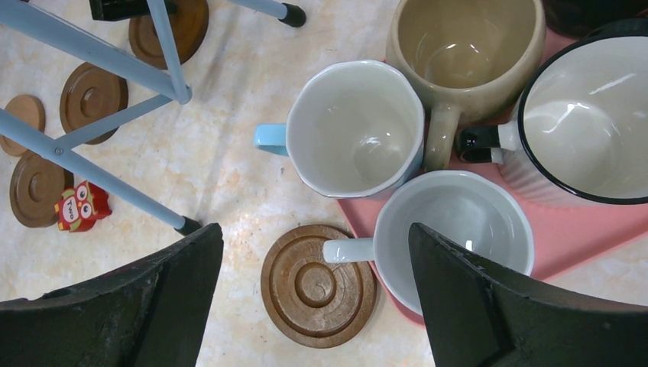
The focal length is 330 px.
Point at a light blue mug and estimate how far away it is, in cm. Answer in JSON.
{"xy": [355, 126], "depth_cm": 26.7}
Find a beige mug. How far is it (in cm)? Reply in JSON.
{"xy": [467, 46], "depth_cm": 26.6}
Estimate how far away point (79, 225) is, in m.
0.395
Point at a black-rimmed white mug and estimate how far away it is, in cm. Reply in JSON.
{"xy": [581, 115], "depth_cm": 25.1}
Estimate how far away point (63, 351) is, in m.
0.057
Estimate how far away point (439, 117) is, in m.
0.210
